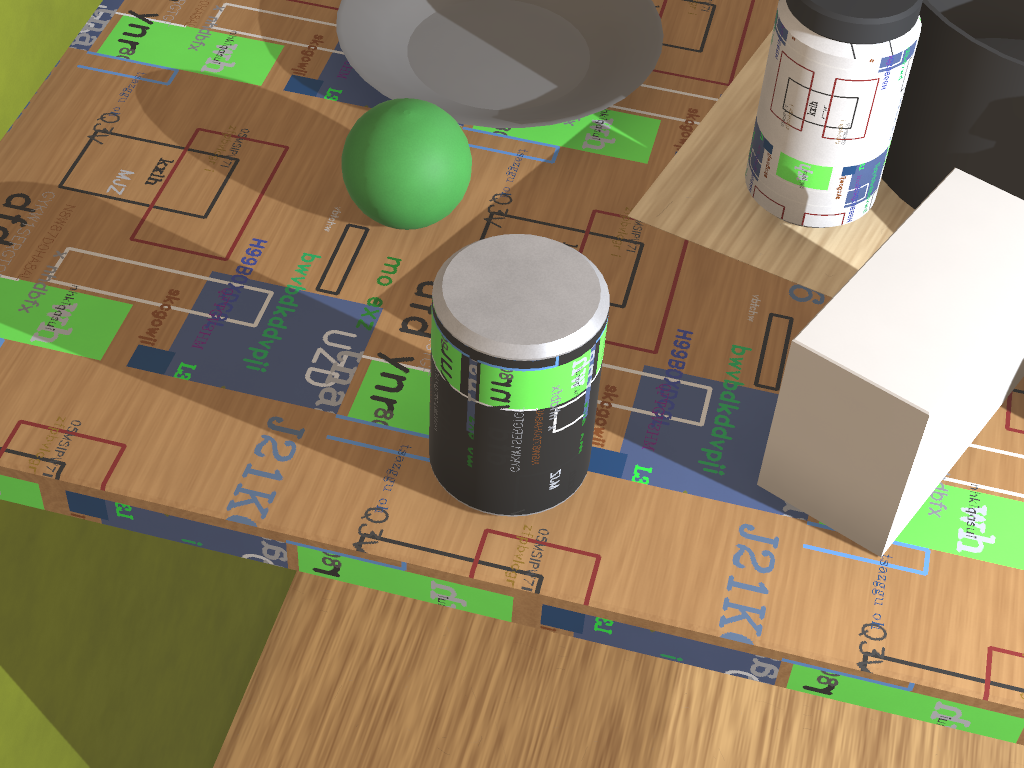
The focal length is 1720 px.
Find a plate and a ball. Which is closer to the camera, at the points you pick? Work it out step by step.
Plate: at (503, 55), depth: about 99.5 cm
Ball: at (406, 163), depth: about 84.7 cm
Depths: 84.7 < 99.5
Answer: ball
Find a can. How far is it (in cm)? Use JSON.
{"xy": [515, 372], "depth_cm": 69.7}
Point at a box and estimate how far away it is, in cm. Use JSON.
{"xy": [903, 365], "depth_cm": 71.1}
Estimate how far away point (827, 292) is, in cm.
87.9
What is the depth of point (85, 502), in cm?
78.2
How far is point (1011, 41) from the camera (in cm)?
102.8
